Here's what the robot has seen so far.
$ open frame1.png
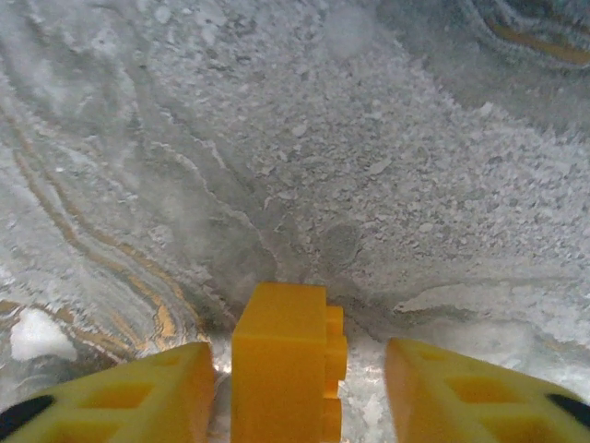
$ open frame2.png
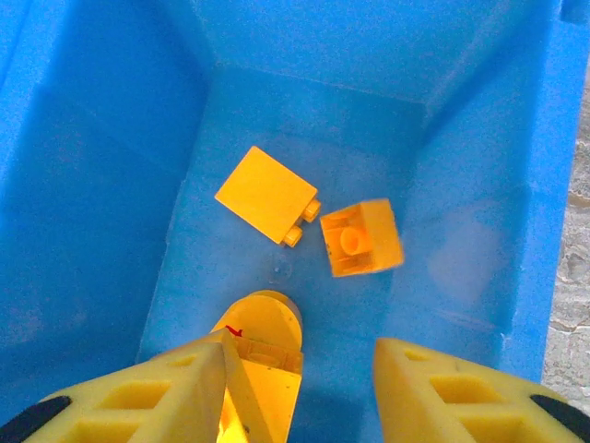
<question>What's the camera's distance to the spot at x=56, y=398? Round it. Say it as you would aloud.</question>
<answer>Six centimetres.</answer>
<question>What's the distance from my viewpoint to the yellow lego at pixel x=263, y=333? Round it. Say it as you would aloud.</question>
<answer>Sixteen centimetres.</answer>
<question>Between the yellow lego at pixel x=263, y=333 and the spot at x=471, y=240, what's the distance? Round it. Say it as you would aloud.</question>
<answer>Nine centimetres.</answer>
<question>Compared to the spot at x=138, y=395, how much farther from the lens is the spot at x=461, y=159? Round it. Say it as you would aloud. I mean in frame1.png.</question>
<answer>Two centimetres.</answer>
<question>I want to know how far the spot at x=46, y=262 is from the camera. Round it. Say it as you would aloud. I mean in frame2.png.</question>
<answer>Eleven centimetres.</answer>
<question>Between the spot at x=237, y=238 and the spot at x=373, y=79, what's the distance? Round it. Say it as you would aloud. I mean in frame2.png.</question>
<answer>Eleven centimetres.</answer>
